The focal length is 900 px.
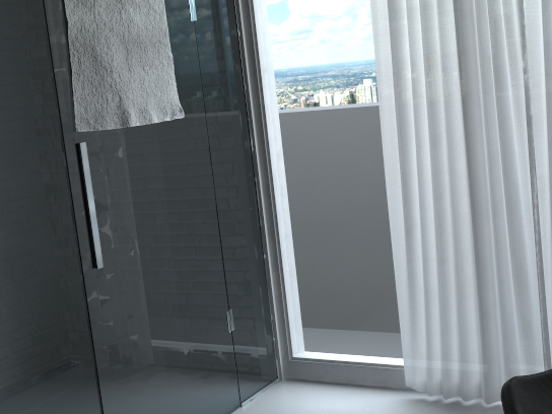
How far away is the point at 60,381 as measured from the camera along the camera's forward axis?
3270mm

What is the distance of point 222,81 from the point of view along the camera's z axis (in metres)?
3.87

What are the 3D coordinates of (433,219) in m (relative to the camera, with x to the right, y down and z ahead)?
(0.65, 0.05, 3.67)

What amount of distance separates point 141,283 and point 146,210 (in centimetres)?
28

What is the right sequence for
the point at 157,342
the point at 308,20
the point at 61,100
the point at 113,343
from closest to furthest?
the point at 61,100, the point at 113,343, the point at 157,342, the point at 308,20

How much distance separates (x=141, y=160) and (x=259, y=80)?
85 cm

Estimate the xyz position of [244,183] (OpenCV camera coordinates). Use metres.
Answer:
(-0.14, -0.11, 4.00)

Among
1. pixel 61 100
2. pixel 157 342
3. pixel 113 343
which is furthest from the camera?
pixel 157 342

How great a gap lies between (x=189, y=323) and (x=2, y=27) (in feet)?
4.42

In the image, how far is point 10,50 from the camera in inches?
121

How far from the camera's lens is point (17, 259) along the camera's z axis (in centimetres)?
326

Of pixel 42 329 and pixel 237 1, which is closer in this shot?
pixel 42 329

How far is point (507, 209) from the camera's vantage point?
11.2 ft

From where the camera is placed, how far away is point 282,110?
4.04 meters

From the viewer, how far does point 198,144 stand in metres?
3.71

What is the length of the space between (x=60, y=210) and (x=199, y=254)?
75 centimetres

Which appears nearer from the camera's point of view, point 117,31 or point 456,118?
point 117,31

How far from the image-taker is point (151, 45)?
3.44 meters

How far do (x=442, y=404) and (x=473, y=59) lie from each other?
4.66 feet

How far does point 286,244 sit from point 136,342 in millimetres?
1045

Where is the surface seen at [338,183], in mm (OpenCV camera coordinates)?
(277, -106, 3964)

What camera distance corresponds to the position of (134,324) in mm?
3341

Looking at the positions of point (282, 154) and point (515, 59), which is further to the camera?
point (282, 154)
